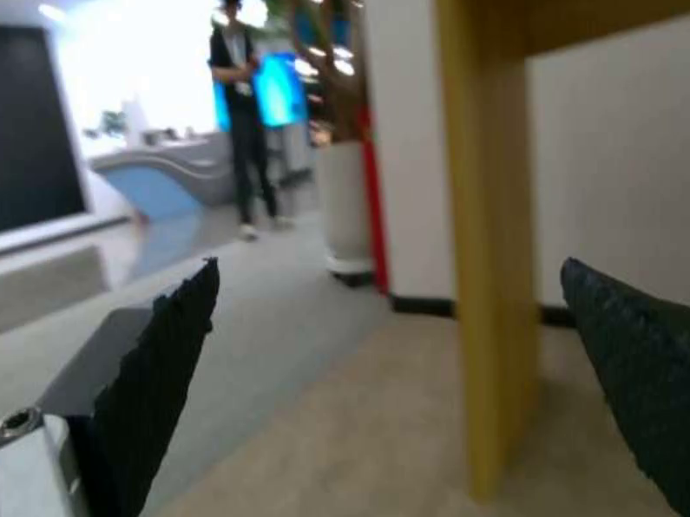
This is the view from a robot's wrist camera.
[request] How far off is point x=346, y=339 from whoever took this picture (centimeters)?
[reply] approx. 131.3cm
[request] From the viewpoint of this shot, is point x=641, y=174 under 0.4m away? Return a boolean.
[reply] false
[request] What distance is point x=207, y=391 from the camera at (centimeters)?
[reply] approx. 121.1cm
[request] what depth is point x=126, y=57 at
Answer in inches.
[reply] approx. 197.1in
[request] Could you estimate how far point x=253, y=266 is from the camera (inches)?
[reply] approx. 93.0in
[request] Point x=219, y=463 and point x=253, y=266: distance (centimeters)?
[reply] approx. 149.9cm
